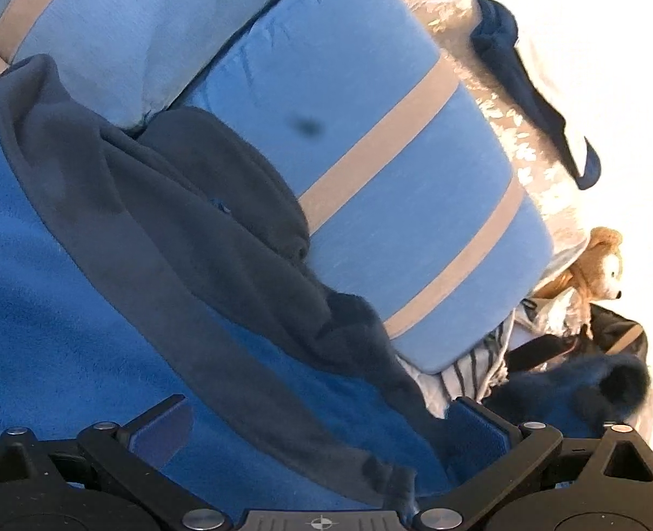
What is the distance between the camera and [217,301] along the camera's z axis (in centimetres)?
32.5

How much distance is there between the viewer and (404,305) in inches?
20.93

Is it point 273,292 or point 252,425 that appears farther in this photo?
point 273,292

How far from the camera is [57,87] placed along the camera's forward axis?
0.220m

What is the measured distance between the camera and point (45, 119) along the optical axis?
0.659ft

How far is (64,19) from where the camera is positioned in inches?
9.61

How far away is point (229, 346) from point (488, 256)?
0.398m

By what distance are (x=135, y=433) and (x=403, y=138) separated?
40.4 cm

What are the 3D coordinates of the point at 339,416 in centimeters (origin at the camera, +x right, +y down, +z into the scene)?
(1.3, 14.4, 36.6)

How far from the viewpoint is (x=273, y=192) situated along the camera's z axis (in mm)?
377

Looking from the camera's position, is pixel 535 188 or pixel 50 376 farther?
pixel 535 188

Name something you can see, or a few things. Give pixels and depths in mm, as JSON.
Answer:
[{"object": "teddy bear", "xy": [595, 261], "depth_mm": 842}, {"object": "blue fleece jacket", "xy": [22, 299], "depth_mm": 157}]

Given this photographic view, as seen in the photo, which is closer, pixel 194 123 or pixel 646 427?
pixel 194 123

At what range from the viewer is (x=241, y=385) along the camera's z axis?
27.3 centimetres

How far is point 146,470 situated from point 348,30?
41.2 cm

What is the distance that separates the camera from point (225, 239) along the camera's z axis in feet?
1.092

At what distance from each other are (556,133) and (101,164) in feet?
2.085

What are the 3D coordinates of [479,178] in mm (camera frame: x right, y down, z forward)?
(197, -115, 483)
